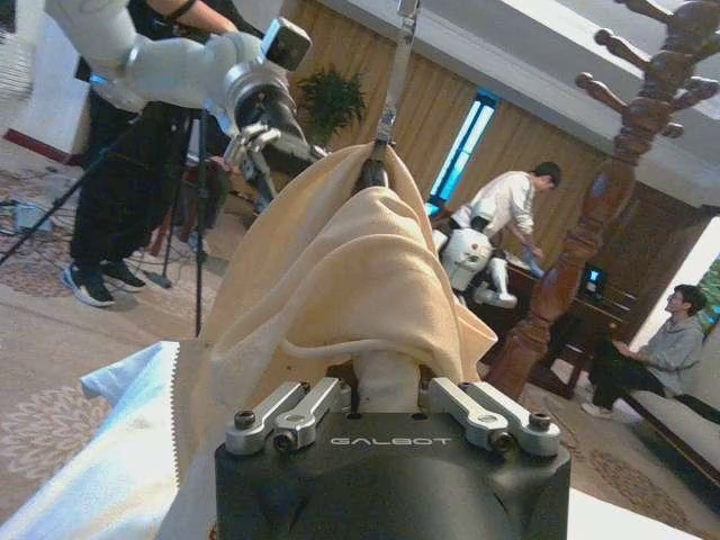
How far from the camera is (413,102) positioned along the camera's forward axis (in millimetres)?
4833

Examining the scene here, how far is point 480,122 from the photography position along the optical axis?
5.036m

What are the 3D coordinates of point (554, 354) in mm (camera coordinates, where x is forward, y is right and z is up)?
(3860, 1751, -728)

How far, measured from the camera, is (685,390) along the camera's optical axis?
147.70 inches

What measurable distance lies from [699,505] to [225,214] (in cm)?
428.6

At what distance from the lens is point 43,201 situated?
2600 mm

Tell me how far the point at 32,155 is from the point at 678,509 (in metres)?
4.966

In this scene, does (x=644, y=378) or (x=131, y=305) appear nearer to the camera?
(x=131, y=305)

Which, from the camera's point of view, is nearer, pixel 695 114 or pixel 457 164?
pixel 695 114

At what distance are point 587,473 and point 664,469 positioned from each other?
42.41 inches

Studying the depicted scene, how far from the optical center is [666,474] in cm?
302.3

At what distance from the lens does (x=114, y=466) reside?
20.11 inches

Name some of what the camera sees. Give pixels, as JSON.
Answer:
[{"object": "fabric", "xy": [338, 270]}, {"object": "hook", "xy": [394, 79]}]

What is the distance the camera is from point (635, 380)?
11.381 feet

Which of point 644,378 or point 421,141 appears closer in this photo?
point 644,378

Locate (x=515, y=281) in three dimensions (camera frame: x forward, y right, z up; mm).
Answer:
(3239, 1183, -69)

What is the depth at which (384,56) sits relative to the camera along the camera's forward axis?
4689mm

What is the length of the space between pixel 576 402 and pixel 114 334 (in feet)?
11.503
